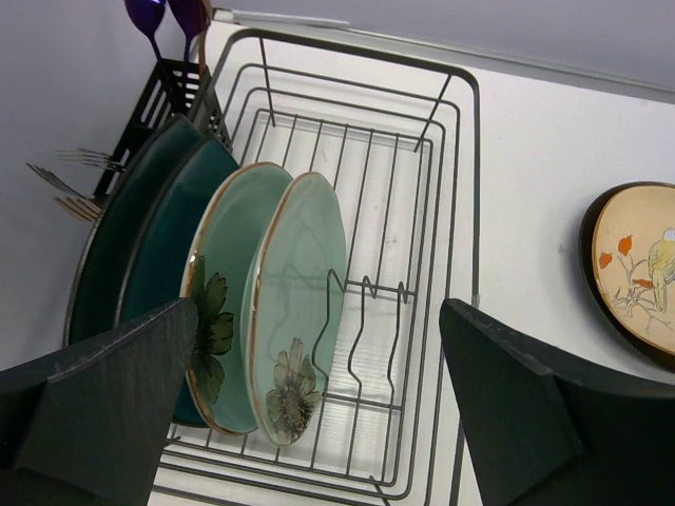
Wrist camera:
Does the spot at pixel x=381, y=276 sit beyond the 30 cm mark from the camera? Return a boolean.

True

Estimate the true distance between the spot at pixel x=361, y=118 and the spot at pixel x=243, y=438. Use centimetres.

Straight line: 38.4 cm.

Say the depth of the spot at pixel x=217, y=313. Use centimetres.

25.3 cm, roughly.

Depth difference? the spot at pixel x=590, y=50 vs. the spot at pixel x=243, y=438. Use centimetres.

19.1 cm.

How distant is the spot at pixel x=502, y=133 from the spot at pixel x=590, y=50? Use centimetres.

It comes to 18.8 cm.

